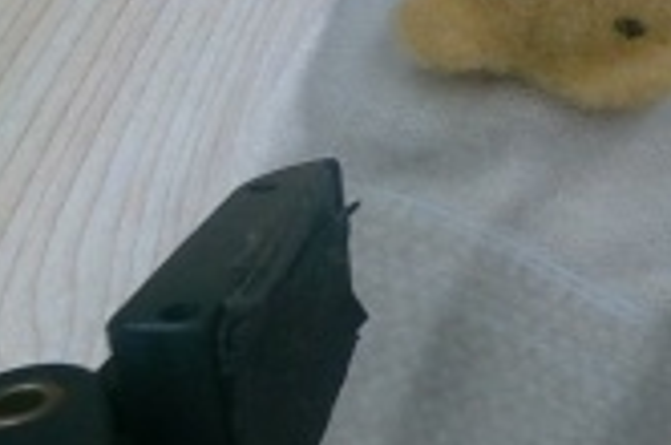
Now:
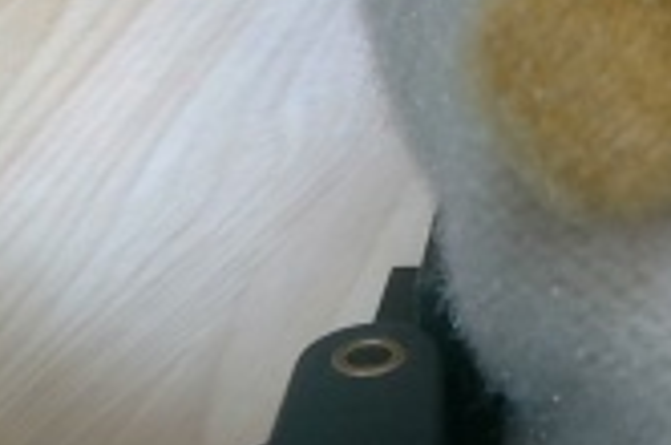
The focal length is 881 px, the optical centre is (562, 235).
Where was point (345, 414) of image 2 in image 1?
on the gripper
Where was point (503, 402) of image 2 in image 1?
moved
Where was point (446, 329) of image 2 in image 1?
on the gripper
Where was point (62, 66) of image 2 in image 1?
out of view
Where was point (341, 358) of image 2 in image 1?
on the gripper
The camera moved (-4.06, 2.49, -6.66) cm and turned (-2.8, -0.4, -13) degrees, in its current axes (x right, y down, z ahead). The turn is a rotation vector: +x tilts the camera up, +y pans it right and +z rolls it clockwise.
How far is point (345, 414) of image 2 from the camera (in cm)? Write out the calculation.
In image 1: it moves with the camera, so can't triangulate
Depth by eye ≈ 7.0 cm
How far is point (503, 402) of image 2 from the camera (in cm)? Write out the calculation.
In image 1: it moved, so can't triangulate
Depth by eye ≈ 7.7 cm
